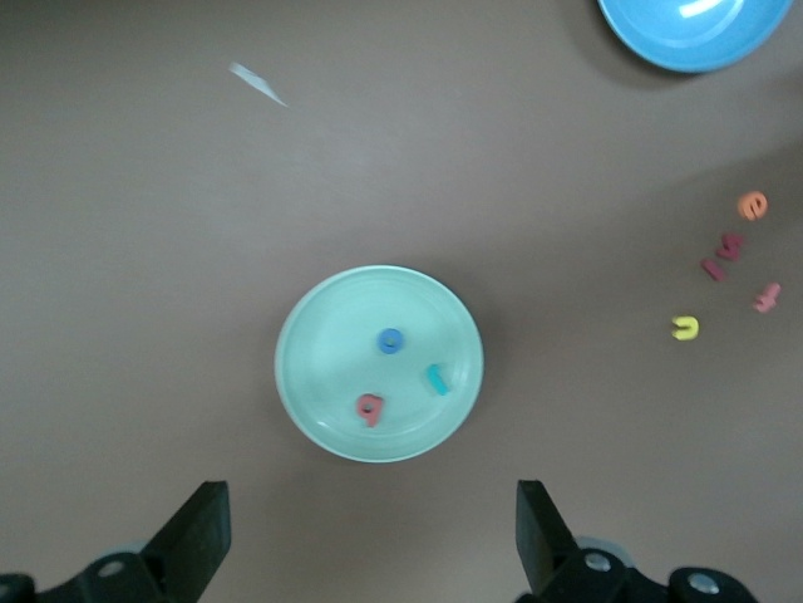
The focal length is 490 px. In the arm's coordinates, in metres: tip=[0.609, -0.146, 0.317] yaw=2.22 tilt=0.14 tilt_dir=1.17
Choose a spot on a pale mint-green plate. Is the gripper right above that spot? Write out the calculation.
Pale mint-green plate: pixel (333, 363)
Spot straight below the gripper: (371, 302)
Offset right in the image: about -0.040 m
Offset up in the image: about -0.060 m
Image right, in the arm's axes = (cos(yaw), sin(yaw)) = (cos(2.22), sin(2.22)) = (-0.605, 0.797)
Image up, in the arm's axes = (-sin(yaw), cos(yaw)) = (-0.797, -0.605)
Move = offset right * image right + offset up * image up = -0.040 * (-0.605, 0.797) + (-0.060) * (-0.797, -0.605) = (0.072, 0.004) m
Target = tip + move = (0.609, -0.146) + (0.072, 0.004) = (0.681, -0.142) m
Length of the move = sqrt(0.072^2 + 0.004^2) = 0.072 m
Lined up (within 0.02 m)? 0.072 >= 0.02, so no
